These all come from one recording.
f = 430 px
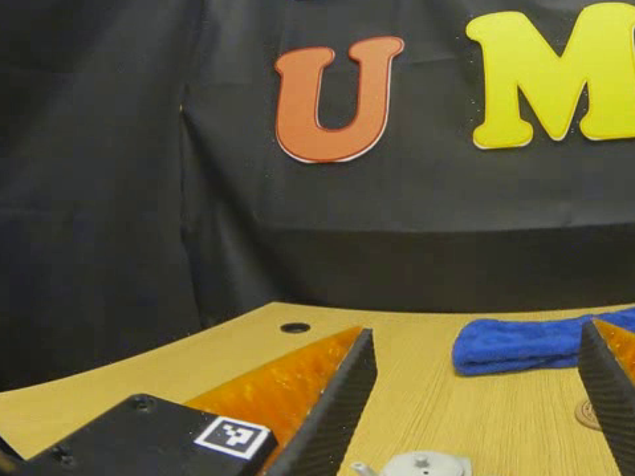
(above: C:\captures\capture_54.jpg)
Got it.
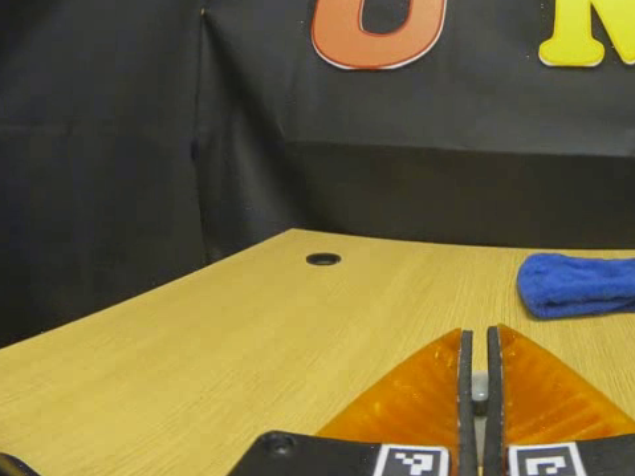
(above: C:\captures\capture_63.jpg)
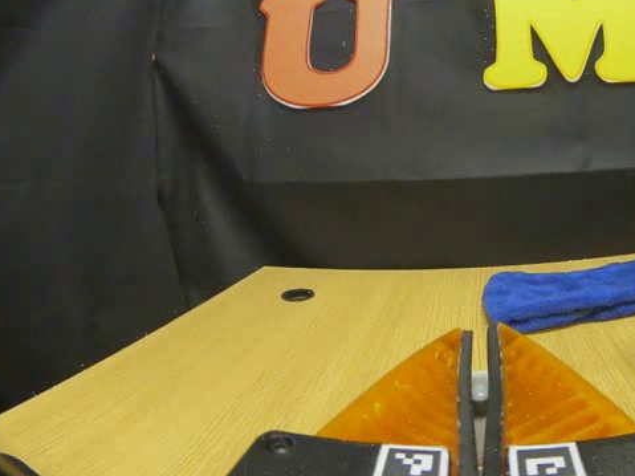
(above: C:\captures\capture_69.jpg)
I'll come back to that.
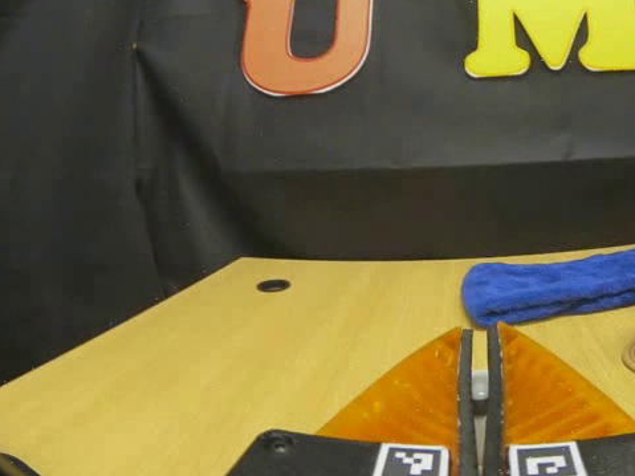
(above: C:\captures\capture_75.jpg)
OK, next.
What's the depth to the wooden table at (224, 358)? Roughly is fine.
approx. 429 millimeters
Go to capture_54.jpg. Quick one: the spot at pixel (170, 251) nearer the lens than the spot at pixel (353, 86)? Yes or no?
no
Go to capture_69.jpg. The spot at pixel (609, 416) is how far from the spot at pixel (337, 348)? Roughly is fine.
approx. 414 millimeters
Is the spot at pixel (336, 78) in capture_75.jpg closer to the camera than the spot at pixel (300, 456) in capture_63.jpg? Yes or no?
no
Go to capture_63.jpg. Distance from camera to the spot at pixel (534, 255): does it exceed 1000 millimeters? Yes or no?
no
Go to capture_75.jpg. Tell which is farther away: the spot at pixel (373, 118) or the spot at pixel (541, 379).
the spot at pixel (373, 118)
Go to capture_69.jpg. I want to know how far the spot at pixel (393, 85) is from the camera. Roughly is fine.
approx. 659 millimeters
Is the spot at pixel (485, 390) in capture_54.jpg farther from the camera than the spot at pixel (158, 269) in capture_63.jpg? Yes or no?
no
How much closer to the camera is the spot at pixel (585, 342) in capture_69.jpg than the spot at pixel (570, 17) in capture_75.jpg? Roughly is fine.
117 millimeters
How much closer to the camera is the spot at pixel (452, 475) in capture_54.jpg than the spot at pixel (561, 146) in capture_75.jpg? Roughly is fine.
269 millimeters
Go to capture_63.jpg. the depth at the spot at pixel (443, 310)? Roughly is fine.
approx. 449 millimeters
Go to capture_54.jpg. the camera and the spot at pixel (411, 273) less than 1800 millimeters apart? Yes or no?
yes
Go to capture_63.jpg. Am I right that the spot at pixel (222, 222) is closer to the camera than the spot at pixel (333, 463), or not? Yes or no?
no
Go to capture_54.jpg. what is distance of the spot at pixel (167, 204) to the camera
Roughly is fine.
approx. 985 millimeters
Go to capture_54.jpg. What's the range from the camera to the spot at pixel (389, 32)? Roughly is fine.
approx. 747 millimeters
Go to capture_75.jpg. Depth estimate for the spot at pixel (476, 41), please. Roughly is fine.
approx. 572 millimeters
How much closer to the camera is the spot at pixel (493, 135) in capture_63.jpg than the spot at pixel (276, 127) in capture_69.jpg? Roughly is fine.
180 millimeters
